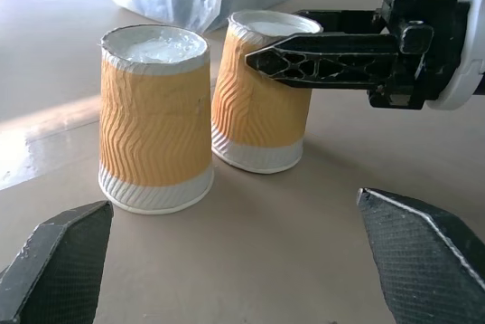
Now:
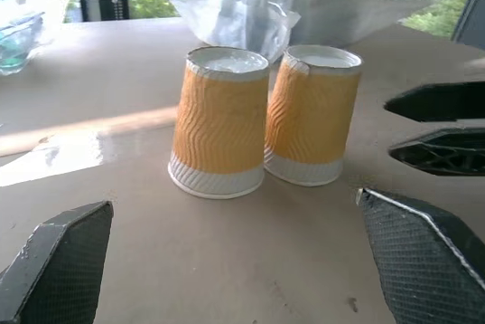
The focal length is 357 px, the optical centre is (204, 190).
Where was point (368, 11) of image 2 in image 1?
out of view
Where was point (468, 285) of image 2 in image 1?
on the gripper
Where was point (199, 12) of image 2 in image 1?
out of view
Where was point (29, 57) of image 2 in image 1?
out of view
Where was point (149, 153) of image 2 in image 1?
[73, 161]
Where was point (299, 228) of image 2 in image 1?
[261, 238]
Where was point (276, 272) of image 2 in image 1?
[244, 304]
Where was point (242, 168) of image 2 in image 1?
[188, 176]
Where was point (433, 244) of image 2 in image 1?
on the gripper
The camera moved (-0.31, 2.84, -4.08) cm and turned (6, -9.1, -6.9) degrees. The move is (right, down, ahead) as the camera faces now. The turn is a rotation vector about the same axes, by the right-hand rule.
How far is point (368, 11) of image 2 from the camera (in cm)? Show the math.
In image 1: out of view, so can't triangulate
Depth ~ 51.0 cm
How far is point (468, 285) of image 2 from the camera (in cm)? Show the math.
In image 1: it moves with the camera, so can't triangulate
Depth ~ 6.2 cm
